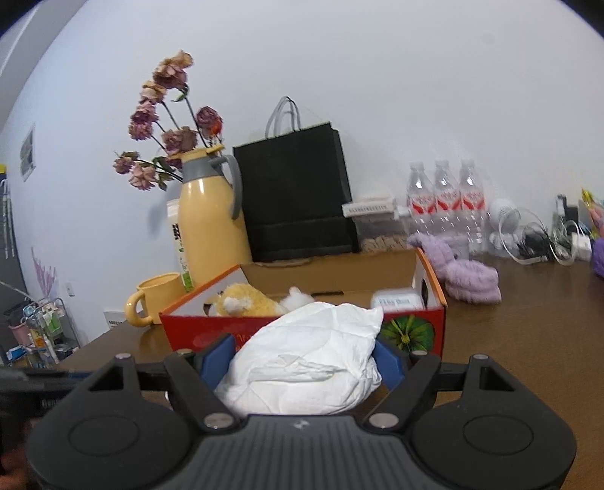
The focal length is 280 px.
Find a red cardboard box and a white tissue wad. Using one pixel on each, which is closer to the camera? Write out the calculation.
Red cardboard box: at (349, 278), depth ≈ 46.7 cm
White tissue wad: at (309, 363), depth ≈ 11.2 cm
Compare the depths: 11.2 < 46.7
Closer: white tissue wad
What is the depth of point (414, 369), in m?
0.083
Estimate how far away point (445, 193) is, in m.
0.543
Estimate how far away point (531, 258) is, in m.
0.438
